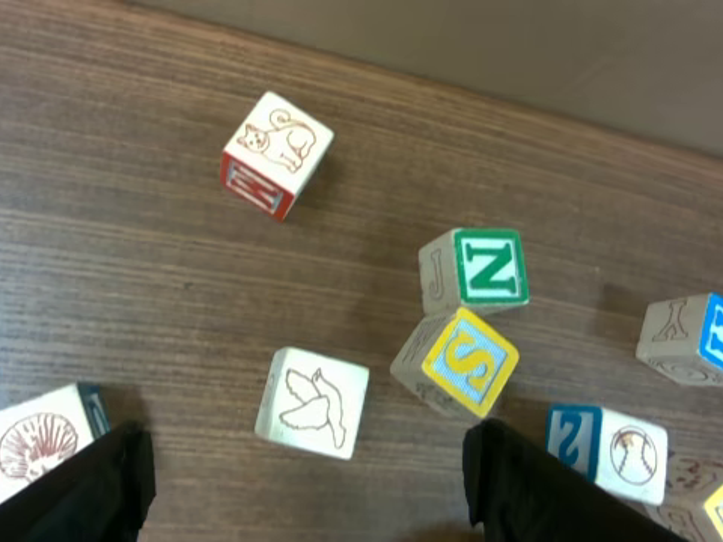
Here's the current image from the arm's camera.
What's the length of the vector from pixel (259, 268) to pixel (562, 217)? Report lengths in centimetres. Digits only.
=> 15.4
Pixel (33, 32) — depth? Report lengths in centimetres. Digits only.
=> 19.0
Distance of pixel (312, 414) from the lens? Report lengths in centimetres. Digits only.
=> 15.9
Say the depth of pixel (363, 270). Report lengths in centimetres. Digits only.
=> 21.1
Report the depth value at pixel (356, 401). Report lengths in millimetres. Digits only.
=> 165
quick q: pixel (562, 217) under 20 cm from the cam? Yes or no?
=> no
